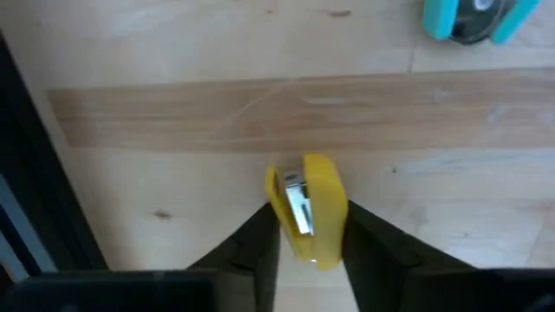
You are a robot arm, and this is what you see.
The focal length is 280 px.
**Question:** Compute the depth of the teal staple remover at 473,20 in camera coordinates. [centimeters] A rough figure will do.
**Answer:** 7 cm

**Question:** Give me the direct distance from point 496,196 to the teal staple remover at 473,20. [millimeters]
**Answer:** 59 mm

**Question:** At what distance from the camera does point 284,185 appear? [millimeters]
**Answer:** 95 mm

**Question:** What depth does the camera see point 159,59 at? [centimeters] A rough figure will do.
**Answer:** 9 cm

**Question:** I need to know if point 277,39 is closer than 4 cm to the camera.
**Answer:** No

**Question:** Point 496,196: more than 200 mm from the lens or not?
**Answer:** No

